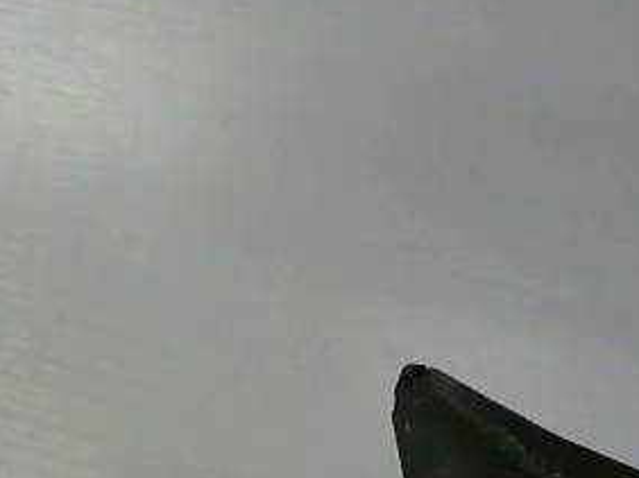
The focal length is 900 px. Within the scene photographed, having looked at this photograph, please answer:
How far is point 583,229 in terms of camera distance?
0.944 ft

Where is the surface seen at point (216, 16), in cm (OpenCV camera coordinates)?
(-3.3, -7.0, 28.3)

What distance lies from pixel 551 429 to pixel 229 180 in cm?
12.3

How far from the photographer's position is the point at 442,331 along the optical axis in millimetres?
283

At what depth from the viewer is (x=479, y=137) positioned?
0.29 meters

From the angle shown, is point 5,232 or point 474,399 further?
point 5,232

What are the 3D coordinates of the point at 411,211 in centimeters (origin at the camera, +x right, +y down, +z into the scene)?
(2.7, -0.8, 28.4)

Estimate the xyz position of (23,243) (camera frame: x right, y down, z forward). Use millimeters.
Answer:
(-94, 1, 275)

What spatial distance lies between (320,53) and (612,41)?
88 mm

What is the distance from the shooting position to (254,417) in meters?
0.28

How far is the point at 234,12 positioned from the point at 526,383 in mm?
145

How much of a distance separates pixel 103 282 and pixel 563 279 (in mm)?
140

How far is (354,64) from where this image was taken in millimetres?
286

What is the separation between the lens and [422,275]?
0.930 ft

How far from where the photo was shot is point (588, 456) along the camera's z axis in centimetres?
10.7

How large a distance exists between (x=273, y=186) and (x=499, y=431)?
0.18 m

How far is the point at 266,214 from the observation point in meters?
0.28

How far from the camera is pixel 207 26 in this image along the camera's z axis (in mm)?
283

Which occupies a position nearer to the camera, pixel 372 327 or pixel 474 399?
pixel 474 399

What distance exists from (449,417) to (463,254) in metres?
0.16
